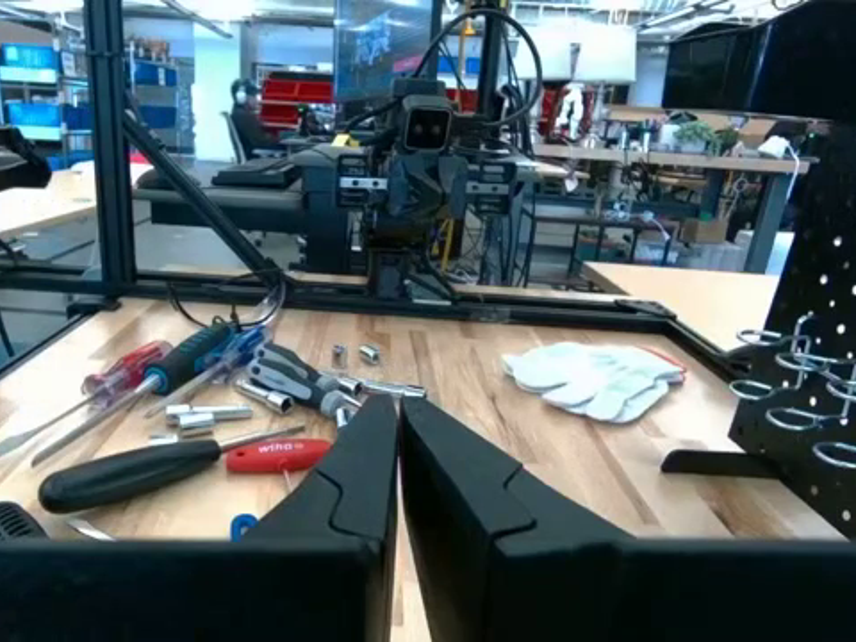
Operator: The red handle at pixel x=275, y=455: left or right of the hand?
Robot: left
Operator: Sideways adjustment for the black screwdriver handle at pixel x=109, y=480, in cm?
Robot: left by 15.4 cm
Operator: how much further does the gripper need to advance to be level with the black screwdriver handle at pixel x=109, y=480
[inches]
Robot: 7.9 in
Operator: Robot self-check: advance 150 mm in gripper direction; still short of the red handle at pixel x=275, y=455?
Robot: yes
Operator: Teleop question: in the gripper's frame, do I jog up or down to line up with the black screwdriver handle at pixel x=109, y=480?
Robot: down
